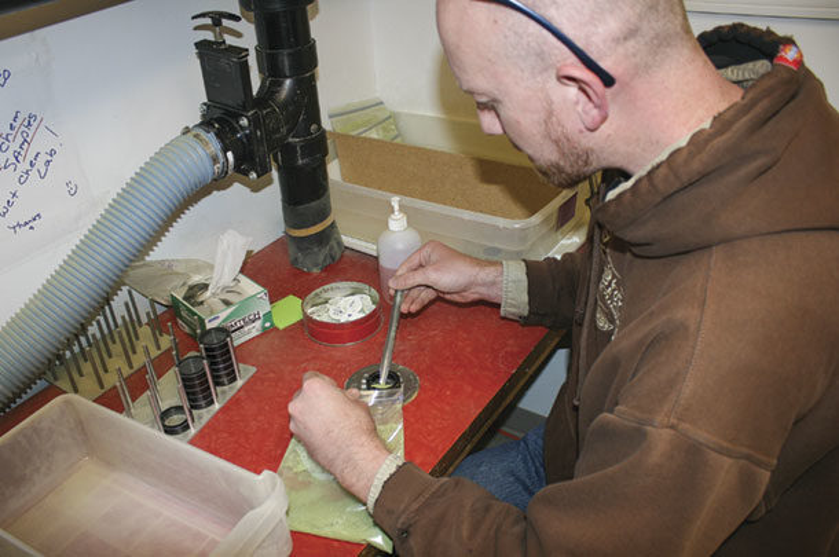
Prompt: Tell me the distance from the camera to the plastic bin seen at (440, 216). In m, please. Reply in plain English.
Response: The plastic bin seen at (440, 216) lies at roughly 1.45 meters from the camera.

Prompt: Say the depth of the box with label seen at (223, 308). In m, please. Reply in plain English.
Response: Measured from the camera, the box with label seen at (223, 308) is 1.31 meters away.

Prompt: Please verify whether the lens is less than 0.9 meters from the pump bottle seen at (395, 246). (yes/no)
Response: No

Prompt: Along the viewing direction, how far away is point (777, 87)? In m, please. Reply in plain English.
Response: From the viewpoint of this photo, point (777, 87) is 0.97 meters away.

